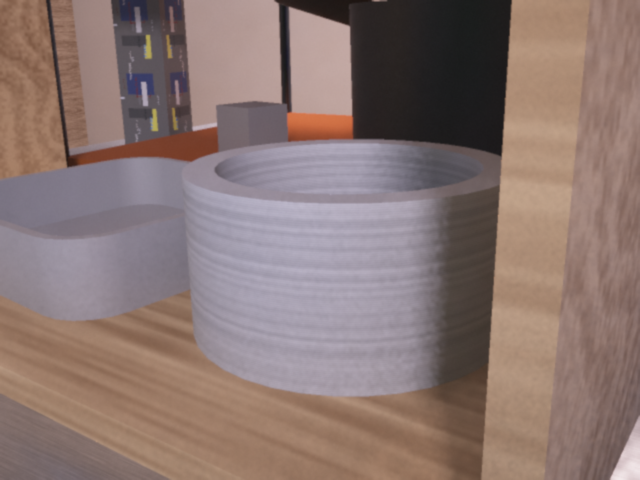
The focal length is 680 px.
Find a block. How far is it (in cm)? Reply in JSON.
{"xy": [251, 124], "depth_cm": 43.8}
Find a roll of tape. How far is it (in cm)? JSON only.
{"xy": [343, 263], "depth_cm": 15.4}
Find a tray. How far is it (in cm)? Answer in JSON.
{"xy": [96, 260], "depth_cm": 20.6}
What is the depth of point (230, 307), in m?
0.169
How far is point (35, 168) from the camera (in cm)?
41.4
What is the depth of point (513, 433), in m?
0.096
